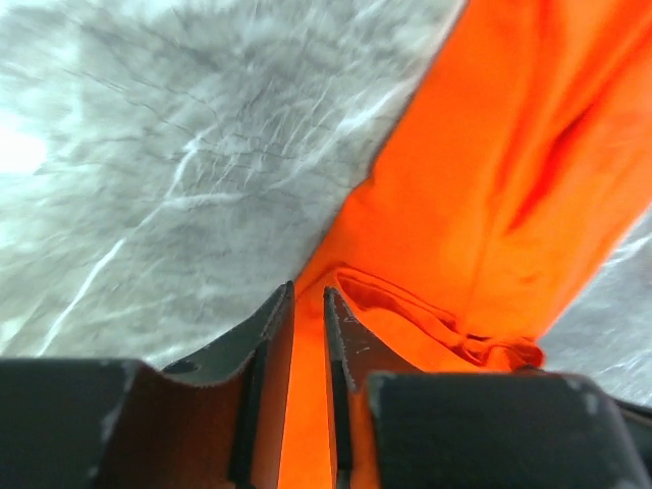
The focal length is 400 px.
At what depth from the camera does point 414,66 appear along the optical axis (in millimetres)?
161

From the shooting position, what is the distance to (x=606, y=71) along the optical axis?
180 millimetres

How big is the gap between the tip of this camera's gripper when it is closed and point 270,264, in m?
0.038

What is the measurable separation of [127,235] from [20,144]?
0.143ft

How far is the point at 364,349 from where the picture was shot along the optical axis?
0.087 meters

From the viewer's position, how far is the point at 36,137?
4.82 inches

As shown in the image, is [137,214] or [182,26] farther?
[137,214]

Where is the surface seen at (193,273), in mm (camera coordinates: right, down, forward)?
(-55, 11, 168)

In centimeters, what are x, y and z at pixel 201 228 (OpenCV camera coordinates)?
(-4.9, -0.7, 15.9)

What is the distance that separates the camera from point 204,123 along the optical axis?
14.0 cm

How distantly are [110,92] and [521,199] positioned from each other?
18.8 centimetres

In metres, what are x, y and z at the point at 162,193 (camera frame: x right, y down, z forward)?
(-0.060, -0.020, 0.146)

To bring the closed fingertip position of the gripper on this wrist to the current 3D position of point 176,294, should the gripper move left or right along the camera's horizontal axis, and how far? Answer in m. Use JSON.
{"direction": "left", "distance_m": 0.057}

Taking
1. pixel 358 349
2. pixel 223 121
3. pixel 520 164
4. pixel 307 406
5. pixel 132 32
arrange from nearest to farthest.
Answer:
pixel 358 349 → pixel 132 32 → pixel 223 121 → pixel 520 164 → pixel 307 406

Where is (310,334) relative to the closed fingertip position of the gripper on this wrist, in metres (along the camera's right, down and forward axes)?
(-0.001, 0.025, 0.047)

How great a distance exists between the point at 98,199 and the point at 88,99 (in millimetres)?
34

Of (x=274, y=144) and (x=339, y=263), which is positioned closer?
(x=274, y=144)

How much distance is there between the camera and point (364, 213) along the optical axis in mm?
181

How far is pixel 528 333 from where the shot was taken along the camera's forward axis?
259mm

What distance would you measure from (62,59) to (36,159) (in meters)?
0.032

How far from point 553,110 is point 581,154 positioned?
3.9 centimetres

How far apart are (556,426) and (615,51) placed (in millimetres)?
209

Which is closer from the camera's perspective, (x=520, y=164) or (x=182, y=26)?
(x=182, y=26)

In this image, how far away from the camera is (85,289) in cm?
15.2

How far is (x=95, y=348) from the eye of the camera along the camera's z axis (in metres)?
0.167

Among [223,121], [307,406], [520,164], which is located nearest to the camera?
[223,121]

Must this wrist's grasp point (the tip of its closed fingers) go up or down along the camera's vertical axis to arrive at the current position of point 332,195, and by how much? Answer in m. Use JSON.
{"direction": "up", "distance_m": 0.041}
